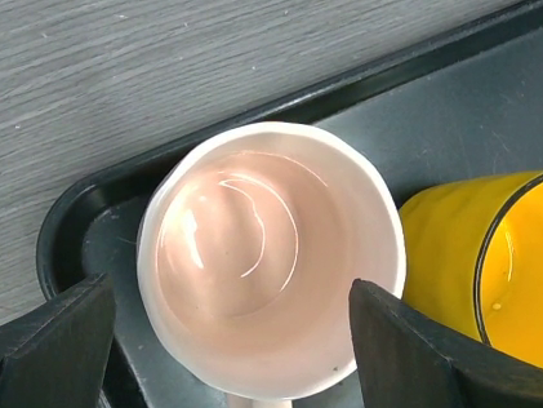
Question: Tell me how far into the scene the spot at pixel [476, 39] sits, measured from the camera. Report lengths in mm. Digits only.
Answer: 263

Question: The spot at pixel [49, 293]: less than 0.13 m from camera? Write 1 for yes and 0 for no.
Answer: 0

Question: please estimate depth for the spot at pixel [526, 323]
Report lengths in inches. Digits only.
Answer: 9.6

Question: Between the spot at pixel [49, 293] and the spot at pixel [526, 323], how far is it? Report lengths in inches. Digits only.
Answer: 8.6

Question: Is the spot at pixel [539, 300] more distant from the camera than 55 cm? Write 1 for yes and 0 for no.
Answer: 0

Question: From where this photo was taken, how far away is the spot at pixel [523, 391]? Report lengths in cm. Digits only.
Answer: 6.8

